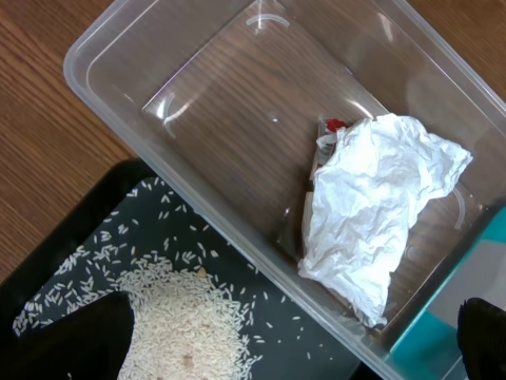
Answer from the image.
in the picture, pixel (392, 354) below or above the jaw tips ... below
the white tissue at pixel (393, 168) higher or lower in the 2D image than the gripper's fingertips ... higher
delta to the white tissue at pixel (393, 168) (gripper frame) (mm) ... right: 78, then down: 33, then forward: 185
